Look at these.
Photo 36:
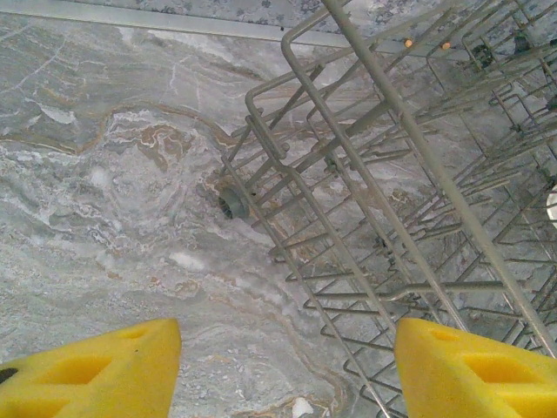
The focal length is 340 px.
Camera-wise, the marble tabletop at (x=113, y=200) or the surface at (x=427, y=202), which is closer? the marble tabletop at (x=113, y=200)
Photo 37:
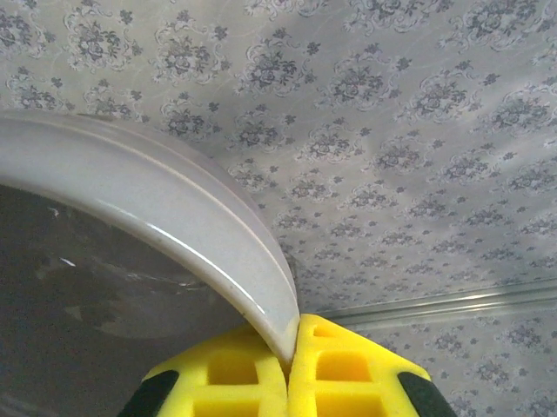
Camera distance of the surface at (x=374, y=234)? 55.3 cm
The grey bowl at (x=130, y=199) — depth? 6.1 cm
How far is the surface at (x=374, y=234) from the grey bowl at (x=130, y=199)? 52.4 cm
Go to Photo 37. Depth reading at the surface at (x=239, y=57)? 33.2 cm
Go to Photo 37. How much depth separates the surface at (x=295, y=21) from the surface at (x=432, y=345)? 39.3 cm
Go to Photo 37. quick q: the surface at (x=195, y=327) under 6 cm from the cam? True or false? false
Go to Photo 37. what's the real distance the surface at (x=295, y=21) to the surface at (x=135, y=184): 28.8 cm
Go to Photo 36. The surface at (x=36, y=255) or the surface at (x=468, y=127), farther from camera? the surface at (x=468, y=127)
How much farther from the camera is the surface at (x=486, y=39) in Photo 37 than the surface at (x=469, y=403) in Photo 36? 23.8 cm
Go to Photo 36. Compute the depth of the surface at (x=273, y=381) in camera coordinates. 32.4 cm
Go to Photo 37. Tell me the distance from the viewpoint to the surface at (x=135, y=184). 6.4 cm
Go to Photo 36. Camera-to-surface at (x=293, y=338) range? 34.1 cm
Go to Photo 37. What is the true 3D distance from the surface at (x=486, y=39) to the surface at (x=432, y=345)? 59.8 cm
